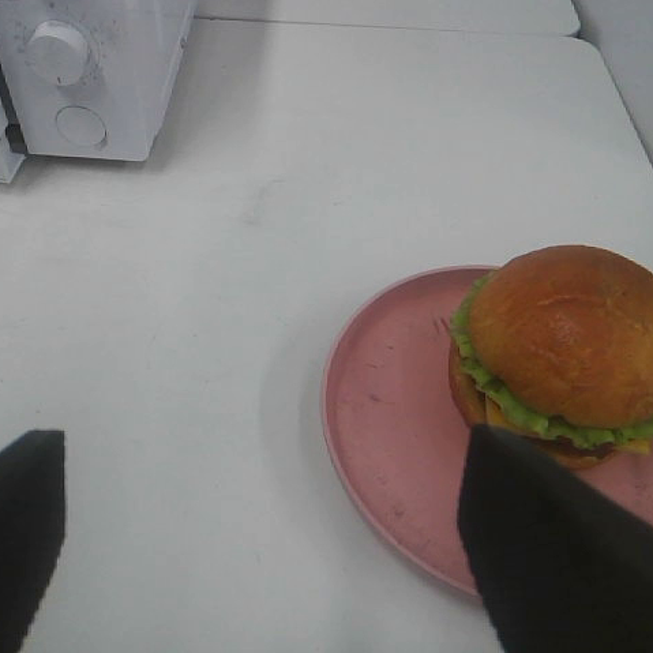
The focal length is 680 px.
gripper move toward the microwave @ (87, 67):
11.0 cm to the left, 5.4 cm up, 38.3 cm forward
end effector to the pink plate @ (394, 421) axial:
23.3 cm
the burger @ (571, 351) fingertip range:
22.4 cm
